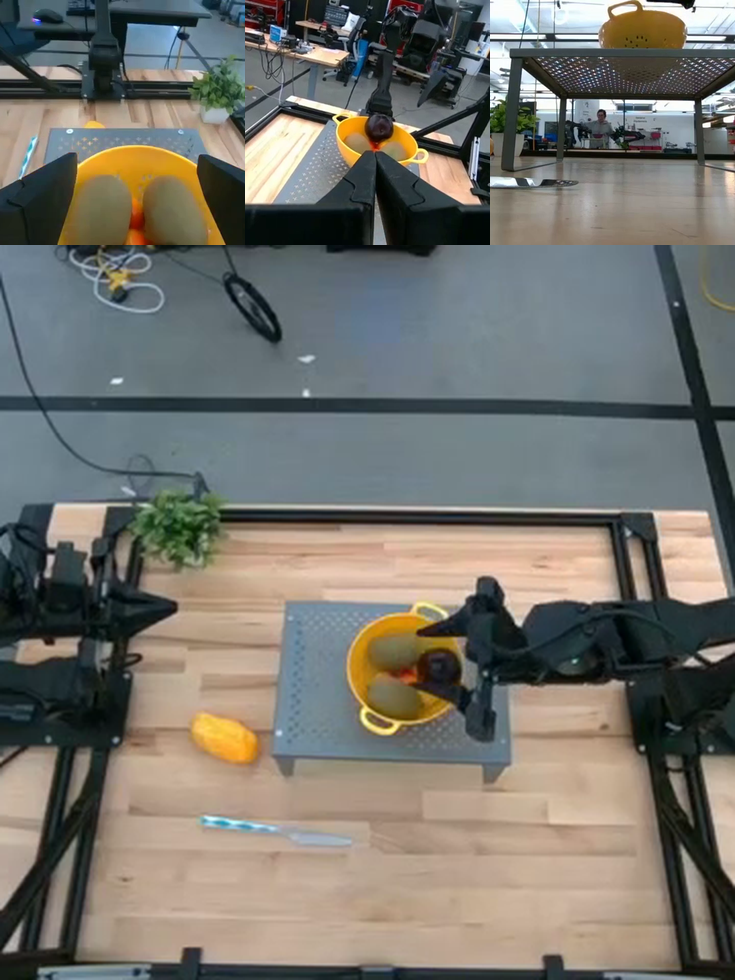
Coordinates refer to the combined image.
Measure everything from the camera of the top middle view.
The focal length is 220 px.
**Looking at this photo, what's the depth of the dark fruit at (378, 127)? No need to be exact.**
0.42 m

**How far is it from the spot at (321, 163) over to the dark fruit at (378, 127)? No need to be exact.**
0.13 m

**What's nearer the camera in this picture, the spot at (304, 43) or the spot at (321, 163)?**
the spot at (321, 163)

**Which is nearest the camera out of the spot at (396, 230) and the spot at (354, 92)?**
the spot at (396, 230)

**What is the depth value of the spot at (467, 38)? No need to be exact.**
3.75 m

